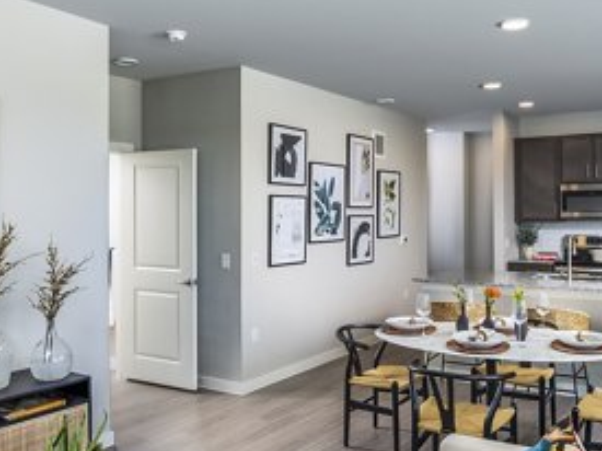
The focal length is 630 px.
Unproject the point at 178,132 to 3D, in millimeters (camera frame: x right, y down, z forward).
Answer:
(-1038, -811, 5638)

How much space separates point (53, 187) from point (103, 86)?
0.73 m

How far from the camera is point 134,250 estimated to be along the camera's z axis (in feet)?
18.9

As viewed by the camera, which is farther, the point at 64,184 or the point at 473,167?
the point at 473,167

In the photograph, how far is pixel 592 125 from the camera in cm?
718

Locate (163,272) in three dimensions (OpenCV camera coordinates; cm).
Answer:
(-115, 40, 556)

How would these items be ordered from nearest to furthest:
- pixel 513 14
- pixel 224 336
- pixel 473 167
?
pixel 513 14 → pixel 224 336 → pixel 473 167

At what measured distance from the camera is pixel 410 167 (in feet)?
25.2

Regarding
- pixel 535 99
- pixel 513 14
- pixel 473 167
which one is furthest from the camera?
pixel 473 167

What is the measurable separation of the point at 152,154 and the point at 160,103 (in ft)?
1.61

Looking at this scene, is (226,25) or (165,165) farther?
(165,165)

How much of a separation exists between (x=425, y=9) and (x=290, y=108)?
2260mm

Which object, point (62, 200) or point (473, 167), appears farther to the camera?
point (473, 167)

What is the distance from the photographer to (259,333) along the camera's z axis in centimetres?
543

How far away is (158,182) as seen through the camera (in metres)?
5.61

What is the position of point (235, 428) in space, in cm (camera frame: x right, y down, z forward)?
(-43, 138, 445)

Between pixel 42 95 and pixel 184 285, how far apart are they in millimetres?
2087

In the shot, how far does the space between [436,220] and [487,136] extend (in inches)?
62.2

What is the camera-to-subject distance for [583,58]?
4610mm

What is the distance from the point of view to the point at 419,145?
786cm

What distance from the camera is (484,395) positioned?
436 cm

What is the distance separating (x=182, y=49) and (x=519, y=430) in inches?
140

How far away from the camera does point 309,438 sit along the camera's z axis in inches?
165
